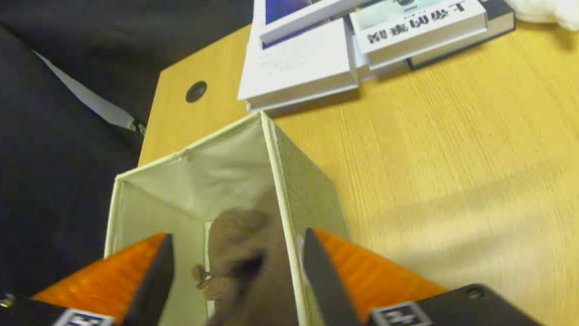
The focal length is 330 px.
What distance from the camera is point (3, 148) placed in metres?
0.57

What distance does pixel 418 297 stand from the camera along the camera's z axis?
95 mm

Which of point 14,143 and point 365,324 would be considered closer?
point 365,324

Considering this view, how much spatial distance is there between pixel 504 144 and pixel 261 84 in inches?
12.80

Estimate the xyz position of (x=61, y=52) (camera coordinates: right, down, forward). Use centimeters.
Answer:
(-64.2, -33.9, 72.5)

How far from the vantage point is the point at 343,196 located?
1.279ft

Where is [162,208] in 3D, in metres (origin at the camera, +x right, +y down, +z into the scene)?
(-0.140, 0.064, 0.353)

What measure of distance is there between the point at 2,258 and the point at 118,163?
476 mm

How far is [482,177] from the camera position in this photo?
0.31 meters

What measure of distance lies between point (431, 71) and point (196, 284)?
1.371 feet

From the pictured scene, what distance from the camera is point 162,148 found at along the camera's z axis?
2.023ft

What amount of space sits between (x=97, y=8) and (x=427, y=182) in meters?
0.81

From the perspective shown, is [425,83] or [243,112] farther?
[243,112]

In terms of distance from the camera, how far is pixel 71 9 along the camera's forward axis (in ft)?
1.99

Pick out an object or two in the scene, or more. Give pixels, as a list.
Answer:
- pale wooden table (540, 156)
- open cream fabric storage box (300, 176)

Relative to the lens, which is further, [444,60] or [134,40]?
[134,40]

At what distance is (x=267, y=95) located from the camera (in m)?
0.43

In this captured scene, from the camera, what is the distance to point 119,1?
616 millimetres
